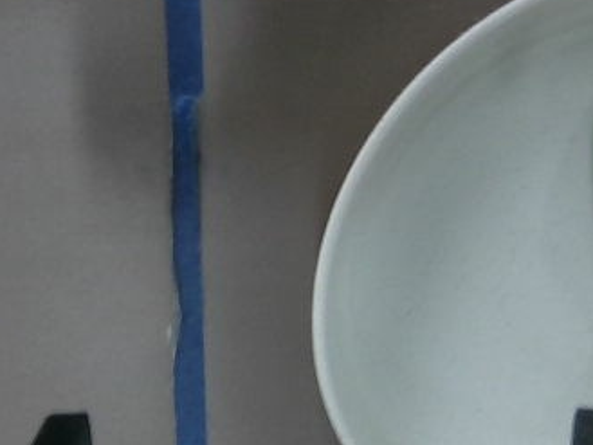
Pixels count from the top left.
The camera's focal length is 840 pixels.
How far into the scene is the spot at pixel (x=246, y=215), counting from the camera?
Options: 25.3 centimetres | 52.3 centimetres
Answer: 25.3 centimetres
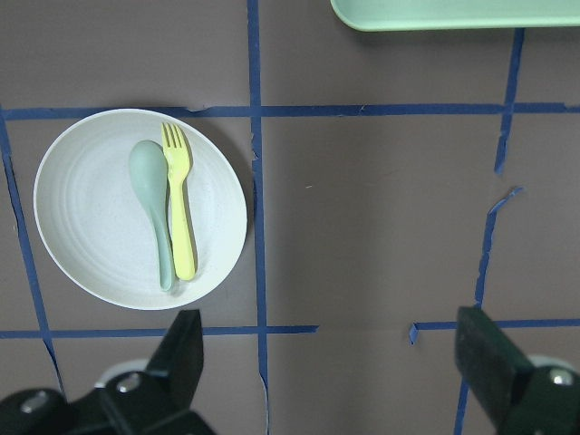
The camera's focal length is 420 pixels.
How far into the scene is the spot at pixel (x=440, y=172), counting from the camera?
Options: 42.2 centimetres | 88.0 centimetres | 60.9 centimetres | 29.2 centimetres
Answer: 42.2 centimetres
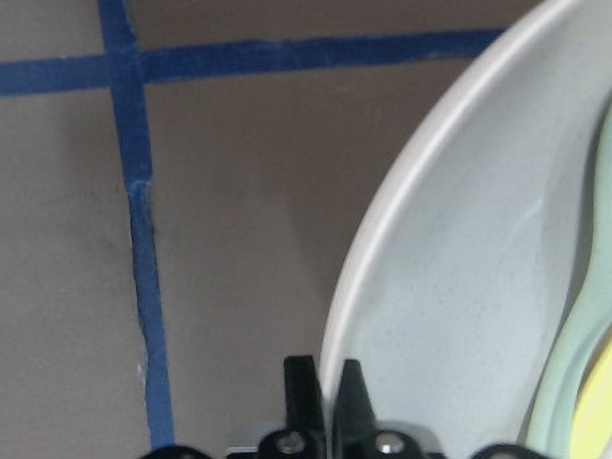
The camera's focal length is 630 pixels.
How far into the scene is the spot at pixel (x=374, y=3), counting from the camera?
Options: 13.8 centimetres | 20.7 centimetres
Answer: 20.7 centimetres
